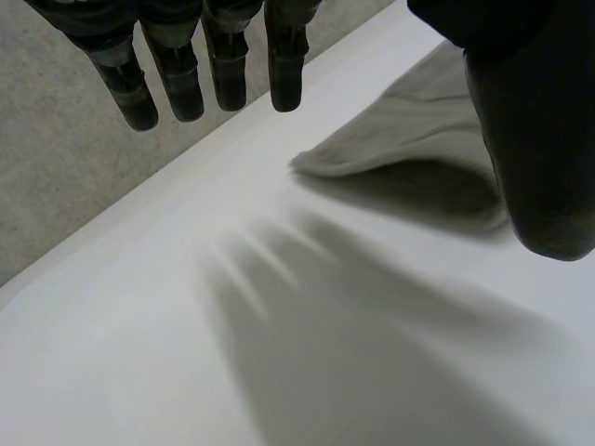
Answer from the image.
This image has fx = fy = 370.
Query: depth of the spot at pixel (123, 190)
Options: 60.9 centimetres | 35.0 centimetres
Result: 60.9 centimetres
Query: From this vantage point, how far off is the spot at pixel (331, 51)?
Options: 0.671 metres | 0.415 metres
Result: 0.671 metres
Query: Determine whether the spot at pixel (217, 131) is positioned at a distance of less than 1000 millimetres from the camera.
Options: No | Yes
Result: Yes
